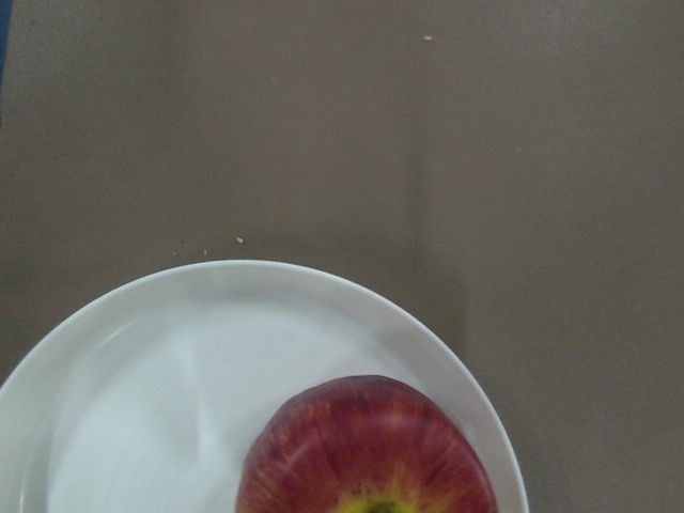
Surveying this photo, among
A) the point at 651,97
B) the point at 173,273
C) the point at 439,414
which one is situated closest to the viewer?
the point at 439,414

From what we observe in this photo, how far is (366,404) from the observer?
0.127m

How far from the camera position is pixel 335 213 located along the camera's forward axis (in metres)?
0.184

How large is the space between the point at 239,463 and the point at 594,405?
0.130 m

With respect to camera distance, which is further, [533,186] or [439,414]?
[533,186]

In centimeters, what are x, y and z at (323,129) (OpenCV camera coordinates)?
(-0.7, -4.8, 18.5)

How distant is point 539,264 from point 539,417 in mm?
56

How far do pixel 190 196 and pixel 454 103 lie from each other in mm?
104

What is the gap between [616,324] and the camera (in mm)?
182

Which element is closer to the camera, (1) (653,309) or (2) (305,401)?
(2) (305,401)

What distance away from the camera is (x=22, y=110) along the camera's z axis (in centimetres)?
18.6

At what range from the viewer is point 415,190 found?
184 mm

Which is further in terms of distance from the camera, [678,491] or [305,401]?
[678,491]

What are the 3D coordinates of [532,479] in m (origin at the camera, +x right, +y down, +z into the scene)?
(0.069, 0.080, 0.180)

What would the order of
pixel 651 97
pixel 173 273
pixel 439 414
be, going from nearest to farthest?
pixel 439 414, pixel 173 273, pixel 651 97

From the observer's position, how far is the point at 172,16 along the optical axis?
18.7 cm

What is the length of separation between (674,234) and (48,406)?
0.232 meters

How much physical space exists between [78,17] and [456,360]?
0.614ft

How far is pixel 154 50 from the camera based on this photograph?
187 millimetres

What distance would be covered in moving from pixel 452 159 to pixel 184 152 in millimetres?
100

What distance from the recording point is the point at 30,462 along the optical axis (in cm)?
16.9

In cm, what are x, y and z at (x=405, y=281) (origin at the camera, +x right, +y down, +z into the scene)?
(2.3, 0.8, 18.3)

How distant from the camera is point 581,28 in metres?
0.187
